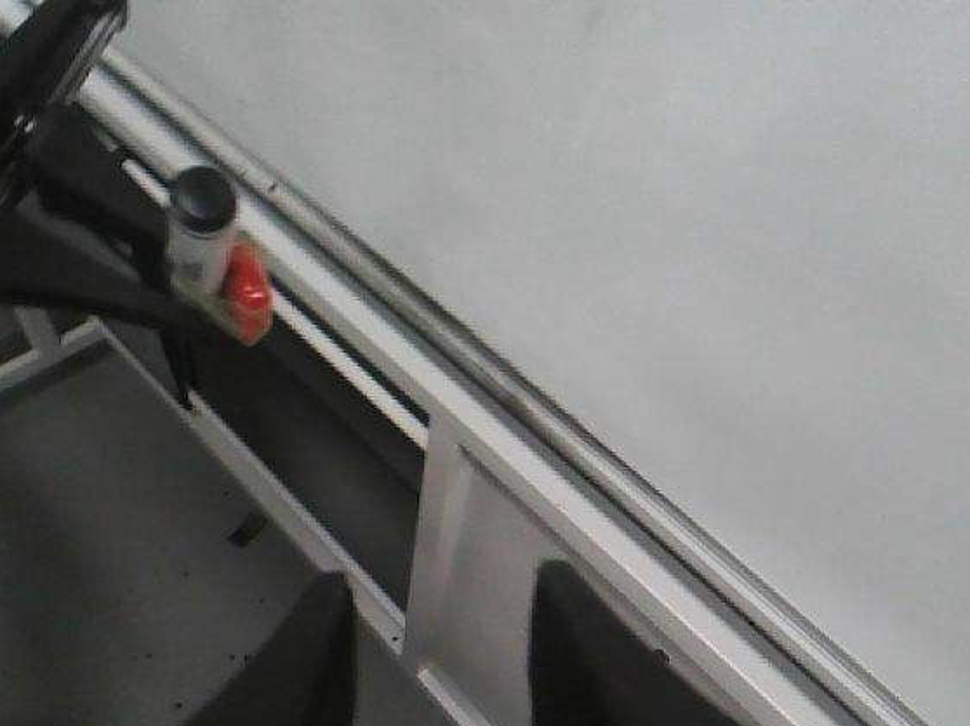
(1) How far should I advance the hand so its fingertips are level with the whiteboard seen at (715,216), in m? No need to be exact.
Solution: 0.13
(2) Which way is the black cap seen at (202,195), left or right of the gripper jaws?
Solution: left
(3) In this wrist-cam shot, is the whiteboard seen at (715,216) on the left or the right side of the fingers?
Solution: right
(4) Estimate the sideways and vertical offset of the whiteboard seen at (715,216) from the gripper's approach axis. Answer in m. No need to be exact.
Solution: right: 0.07, up: 0.04
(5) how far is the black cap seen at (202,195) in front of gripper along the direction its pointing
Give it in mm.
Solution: 118
